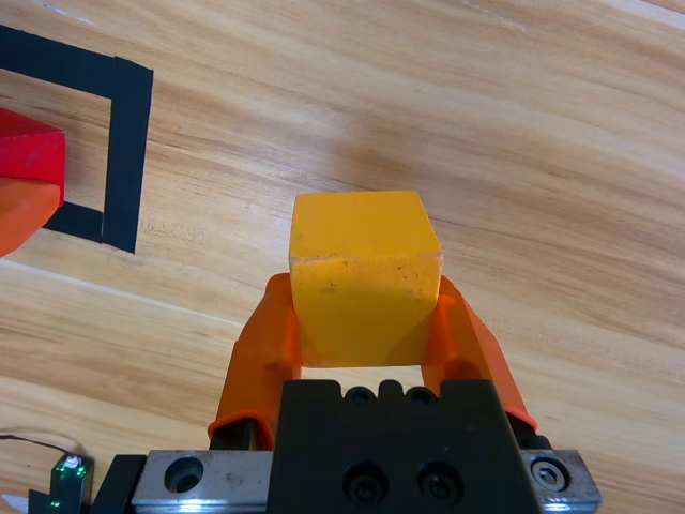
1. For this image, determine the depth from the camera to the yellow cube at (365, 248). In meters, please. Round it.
~0.11 m.
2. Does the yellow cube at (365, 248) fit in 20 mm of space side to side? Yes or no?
No.
